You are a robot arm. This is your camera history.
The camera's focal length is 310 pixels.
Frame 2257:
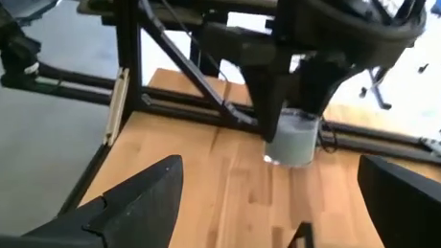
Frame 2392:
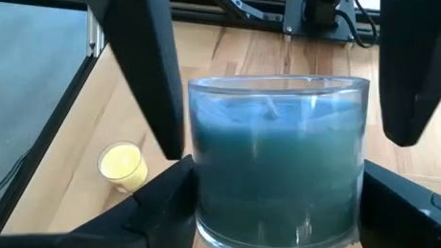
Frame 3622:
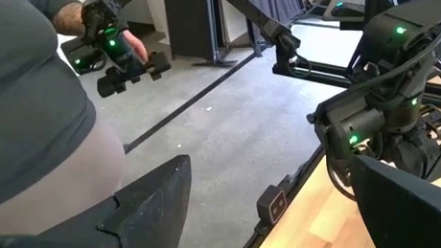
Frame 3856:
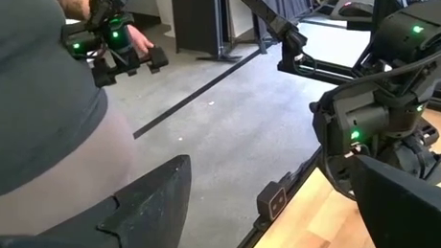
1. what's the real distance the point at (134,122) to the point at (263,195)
Around 196.9 centimetres.
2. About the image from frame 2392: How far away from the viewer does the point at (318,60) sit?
That's 50.7 centimetres.
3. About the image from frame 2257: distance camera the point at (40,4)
Close to 281.4 centimetres.
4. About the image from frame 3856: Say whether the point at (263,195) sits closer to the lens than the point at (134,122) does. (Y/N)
Y
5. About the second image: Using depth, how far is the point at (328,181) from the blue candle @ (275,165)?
They're about 1.4 centimetres apart.
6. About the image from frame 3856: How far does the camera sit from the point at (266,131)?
I'd say 201.1 centimetres.
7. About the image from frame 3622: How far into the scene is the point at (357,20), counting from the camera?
Roughly 97.8 centimetres.
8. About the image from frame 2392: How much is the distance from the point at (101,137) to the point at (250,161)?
41.0 centimetres or so.
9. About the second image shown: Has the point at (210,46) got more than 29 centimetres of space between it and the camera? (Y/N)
Y
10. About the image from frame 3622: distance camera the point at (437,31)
30.2 centimetres or so.
